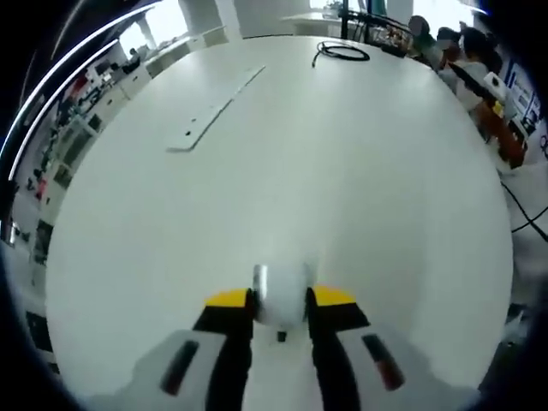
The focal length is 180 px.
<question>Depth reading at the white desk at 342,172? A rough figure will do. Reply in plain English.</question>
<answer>180 millimetres from the camera.</answer>
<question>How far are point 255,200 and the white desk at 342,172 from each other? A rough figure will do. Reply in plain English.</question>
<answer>About 96 millimetres apart.</answer>
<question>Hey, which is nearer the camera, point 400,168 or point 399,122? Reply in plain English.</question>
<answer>Point 400,168 is in front.</answer>
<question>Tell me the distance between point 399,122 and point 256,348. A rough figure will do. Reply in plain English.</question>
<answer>That's roughly 336 millimetres.</answer>
